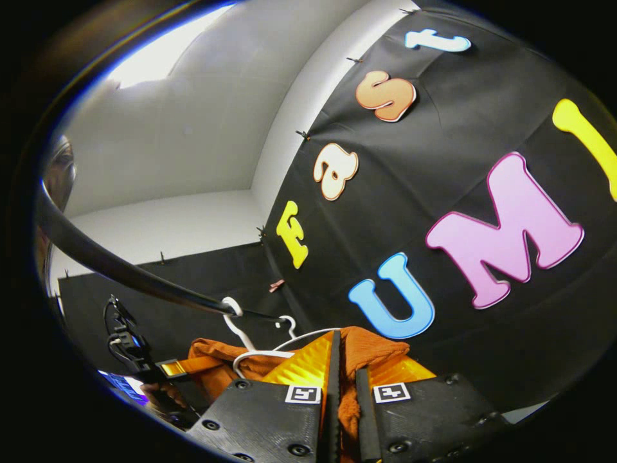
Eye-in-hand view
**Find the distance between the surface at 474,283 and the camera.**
34.0 cm

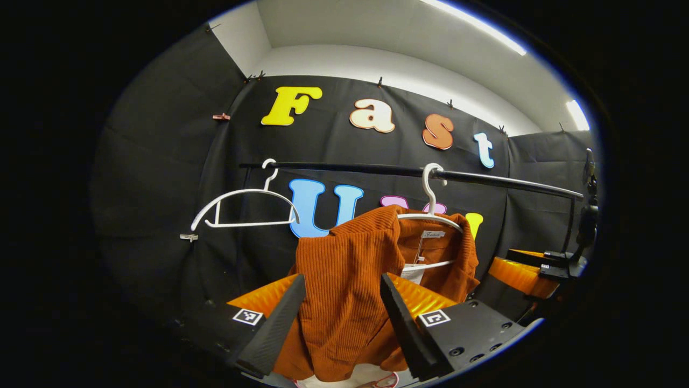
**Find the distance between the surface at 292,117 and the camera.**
77.9 cm

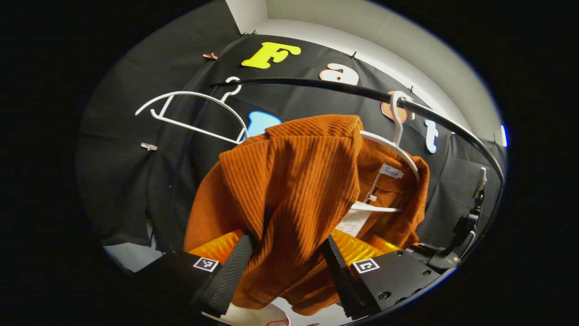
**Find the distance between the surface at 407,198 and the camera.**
16.0 cm

